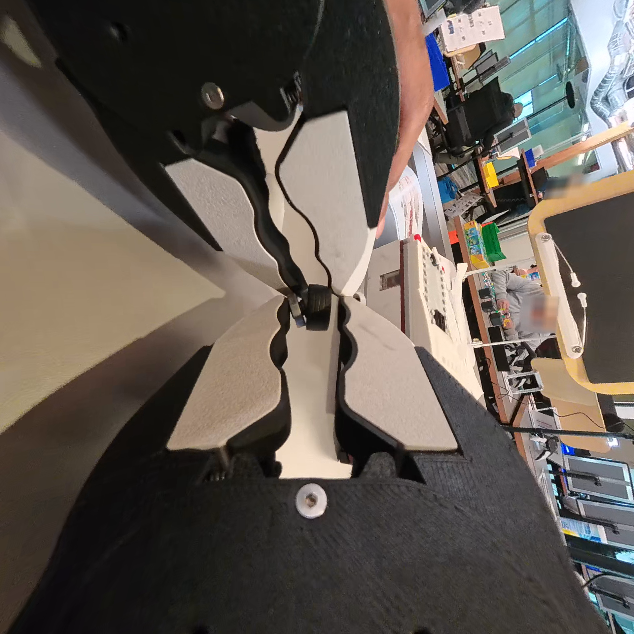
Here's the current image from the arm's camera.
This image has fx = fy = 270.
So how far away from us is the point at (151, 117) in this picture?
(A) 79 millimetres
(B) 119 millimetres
A
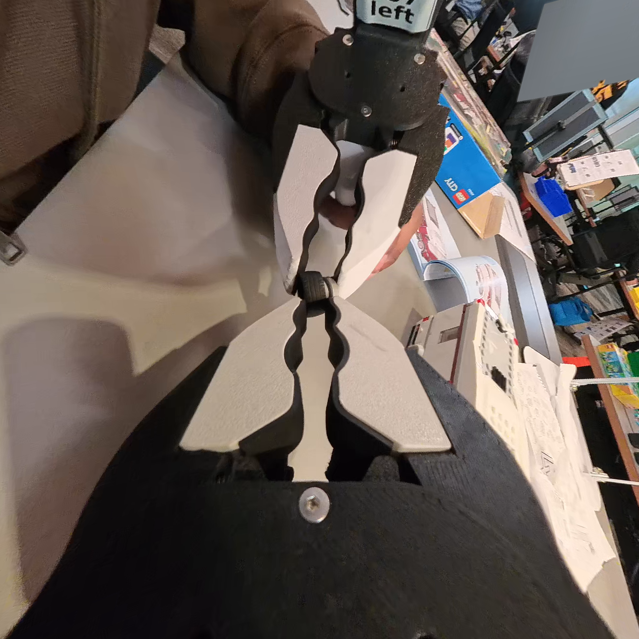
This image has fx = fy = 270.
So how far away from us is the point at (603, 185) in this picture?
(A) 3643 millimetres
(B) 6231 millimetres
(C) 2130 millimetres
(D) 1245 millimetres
A
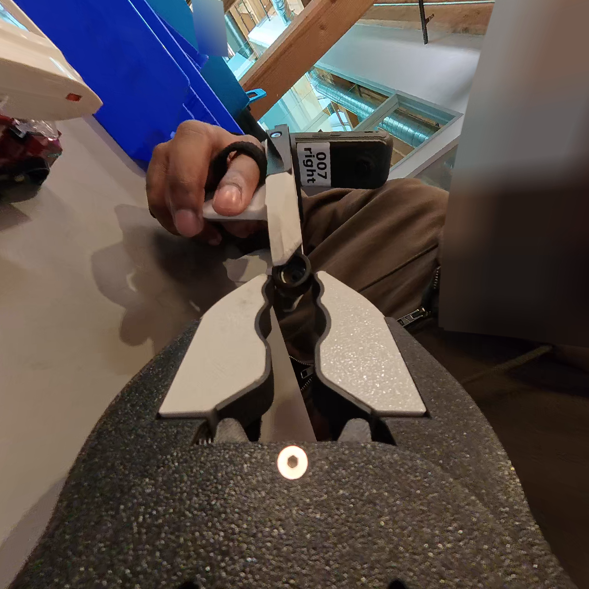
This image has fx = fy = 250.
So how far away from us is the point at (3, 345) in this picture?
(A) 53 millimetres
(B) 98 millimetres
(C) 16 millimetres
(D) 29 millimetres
B
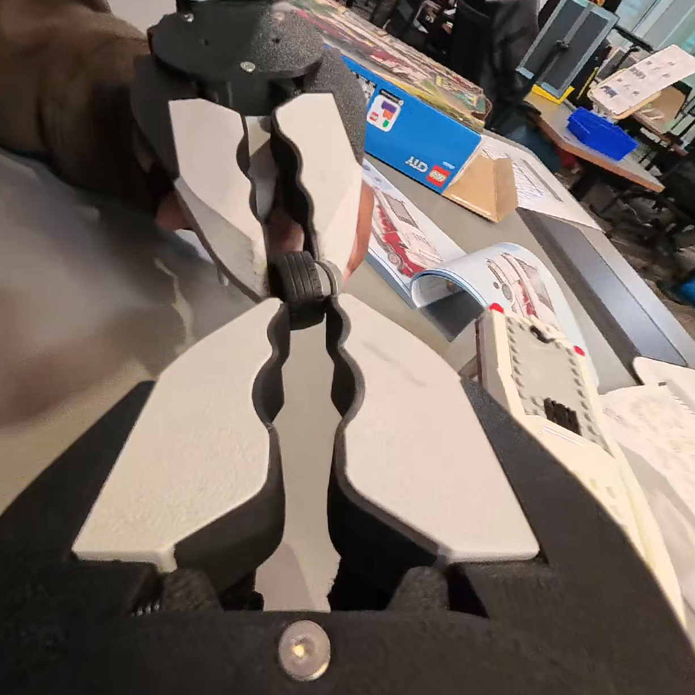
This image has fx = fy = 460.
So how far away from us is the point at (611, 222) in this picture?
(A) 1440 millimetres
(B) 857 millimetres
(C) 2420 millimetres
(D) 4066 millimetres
D
